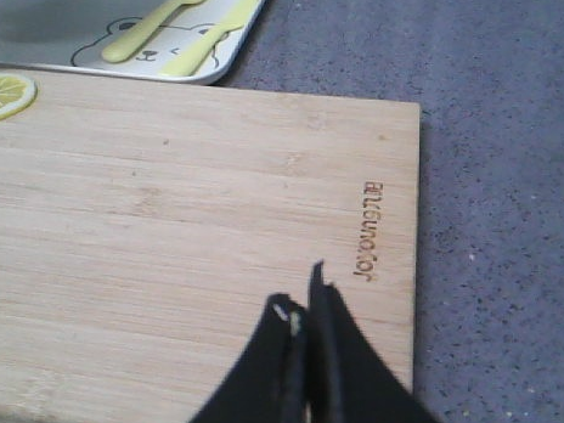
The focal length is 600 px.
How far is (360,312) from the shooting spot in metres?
0.27

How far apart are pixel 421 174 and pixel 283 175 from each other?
87 mm

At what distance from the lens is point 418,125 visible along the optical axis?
1.200ft

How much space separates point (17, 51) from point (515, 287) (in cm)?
40.0

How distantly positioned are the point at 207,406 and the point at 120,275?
218 mm

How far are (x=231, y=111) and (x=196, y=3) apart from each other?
0.628 ft

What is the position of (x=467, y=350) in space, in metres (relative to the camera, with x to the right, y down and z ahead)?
(0.082, 0.061, 0.270)

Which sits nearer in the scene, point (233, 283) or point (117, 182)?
point (233, 283)

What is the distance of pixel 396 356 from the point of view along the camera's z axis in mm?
250

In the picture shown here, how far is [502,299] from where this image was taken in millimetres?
290

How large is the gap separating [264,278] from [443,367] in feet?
0.29

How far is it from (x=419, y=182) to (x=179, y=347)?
0.17 meters

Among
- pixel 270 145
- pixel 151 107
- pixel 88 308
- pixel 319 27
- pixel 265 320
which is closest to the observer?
pixel 265 320

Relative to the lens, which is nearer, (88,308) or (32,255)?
(88,308)

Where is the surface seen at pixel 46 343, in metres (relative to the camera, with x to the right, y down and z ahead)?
(-0.099, 0.055, 0.261)

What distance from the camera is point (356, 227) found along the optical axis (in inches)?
11.96

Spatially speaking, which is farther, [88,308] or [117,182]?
[117,182]

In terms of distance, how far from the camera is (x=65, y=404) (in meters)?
0.24

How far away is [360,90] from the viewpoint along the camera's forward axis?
42.9 cm

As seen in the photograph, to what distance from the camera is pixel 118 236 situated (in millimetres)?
304

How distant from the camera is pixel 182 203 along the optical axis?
0.32m

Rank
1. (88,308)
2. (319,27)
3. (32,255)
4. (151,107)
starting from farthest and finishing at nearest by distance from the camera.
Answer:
(319,27) → (151,107) → (32,255) → (88,308)

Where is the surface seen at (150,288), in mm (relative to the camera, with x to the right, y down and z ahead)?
(-61, 35, 280)
